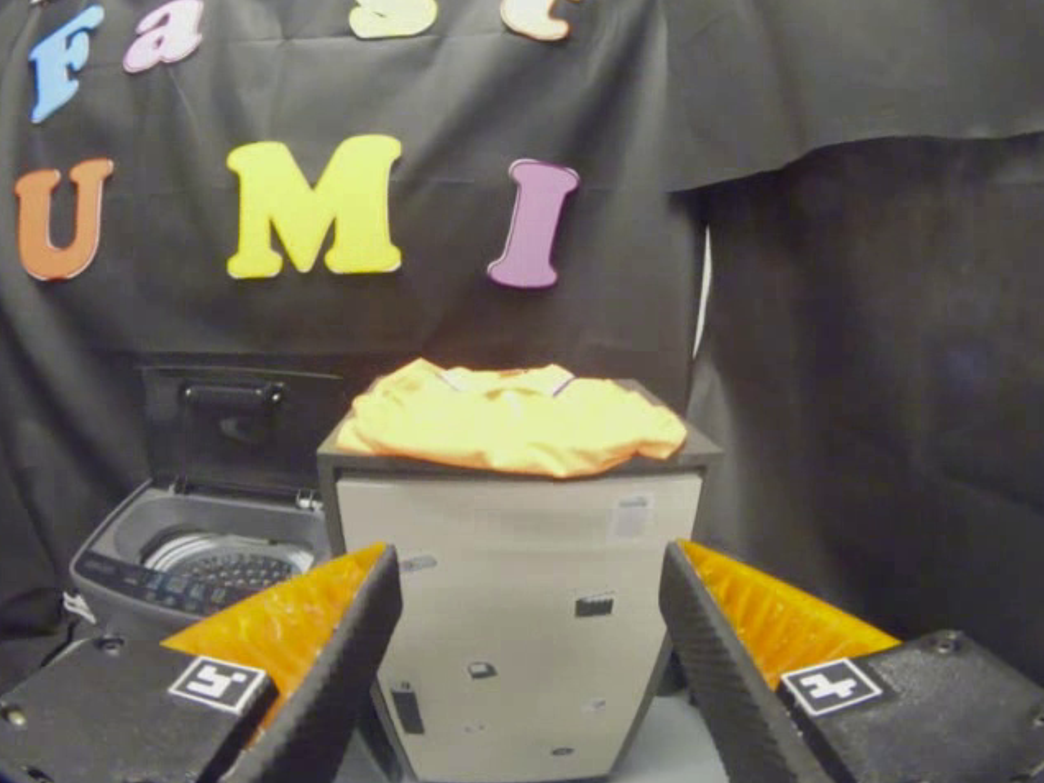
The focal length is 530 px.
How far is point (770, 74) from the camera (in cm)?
65.2
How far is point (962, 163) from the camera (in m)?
0.421
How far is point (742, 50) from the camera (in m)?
0.708
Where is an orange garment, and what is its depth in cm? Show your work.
Location: (545, 422)
Edge pixels: (354, 400), (685, 434)
Size in pixels = √((685 − 354)² + (434 − 400)²) = 333 px
Physical size ≈ 31.9 cm
Distance = focal length × physical size / size in pixels = 530 × 31.9 / 333 = 50.8 cm
